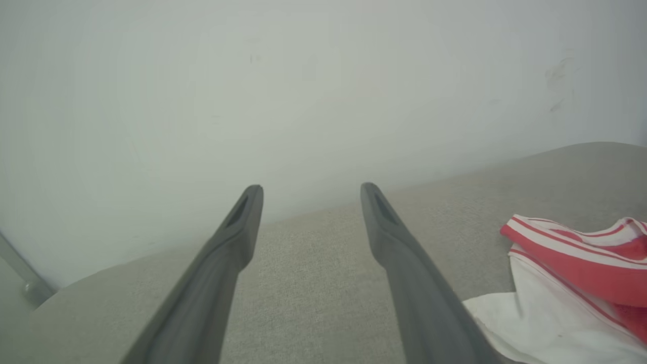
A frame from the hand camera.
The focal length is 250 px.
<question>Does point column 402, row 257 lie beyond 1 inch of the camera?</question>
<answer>Yes.</answer>
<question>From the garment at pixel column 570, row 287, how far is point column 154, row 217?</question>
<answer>27.8 inches.</answer>
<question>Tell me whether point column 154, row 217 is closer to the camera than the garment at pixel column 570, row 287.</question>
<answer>No.</answer>
